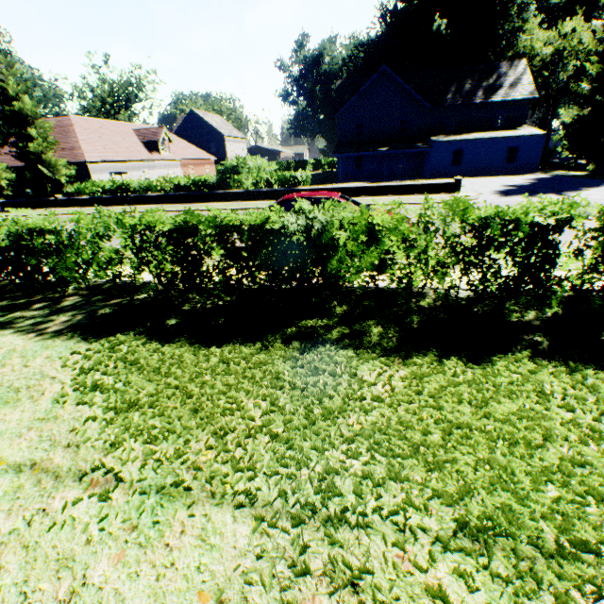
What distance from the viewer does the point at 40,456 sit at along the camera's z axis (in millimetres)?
3109

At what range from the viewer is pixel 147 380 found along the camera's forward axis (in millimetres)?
4031

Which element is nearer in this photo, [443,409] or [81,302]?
[443,409]

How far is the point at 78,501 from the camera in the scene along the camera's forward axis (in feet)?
8.68

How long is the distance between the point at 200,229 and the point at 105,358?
8.82 feet

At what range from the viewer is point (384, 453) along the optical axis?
9.39 ft

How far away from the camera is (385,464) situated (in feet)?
9.08

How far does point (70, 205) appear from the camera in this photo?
24.5 m

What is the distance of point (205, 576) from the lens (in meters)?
2.12

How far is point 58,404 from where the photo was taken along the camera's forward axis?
12.5 ft

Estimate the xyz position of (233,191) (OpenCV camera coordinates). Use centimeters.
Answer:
(-487, -790, 2152)

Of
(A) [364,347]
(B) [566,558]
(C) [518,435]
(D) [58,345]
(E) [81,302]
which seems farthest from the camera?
(E) [81,302]

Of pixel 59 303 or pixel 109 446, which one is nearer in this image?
pixel 109 446

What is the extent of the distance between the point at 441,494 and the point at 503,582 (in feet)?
1.94

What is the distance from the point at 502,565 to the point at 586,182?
28.2m

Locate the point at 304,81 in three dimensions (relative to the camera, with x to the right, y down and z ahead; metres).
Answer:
(0.56, -52.40, 71.81)

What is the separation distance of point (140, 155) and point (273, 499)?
40053 millimetres

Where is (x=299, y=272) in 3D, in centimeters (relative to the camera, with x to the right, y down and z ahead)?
(-4, -54, 546)

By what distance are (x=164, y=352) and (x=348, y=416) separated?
2970 millimetres

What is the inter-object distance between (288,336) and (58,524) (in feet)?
10.5

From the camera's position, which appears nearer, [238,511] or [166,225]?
[238,511]

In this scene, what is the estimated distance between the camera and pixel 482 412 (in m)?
3.23

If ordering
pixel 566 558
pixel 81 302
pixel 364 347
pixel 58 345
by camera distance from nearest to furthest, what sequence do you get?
pixel 566 558 < pixel 364 347 < pixel 58 345 < pixel 81 302
